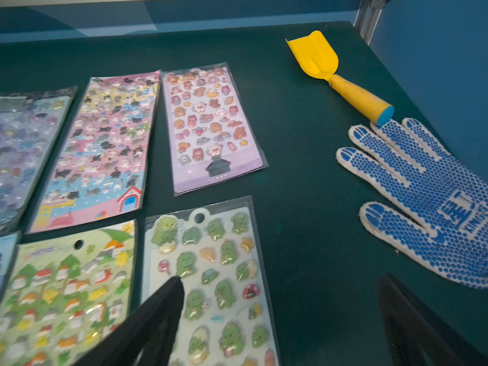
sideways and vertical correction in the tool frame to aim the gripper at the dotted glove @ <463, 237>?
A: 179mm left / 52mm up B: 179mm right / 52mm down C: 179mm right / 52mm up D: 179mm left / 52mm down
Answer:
B: 179mm right / 52mm down
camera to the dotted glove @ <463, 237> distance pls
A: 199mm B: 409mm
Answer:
A: 199mm
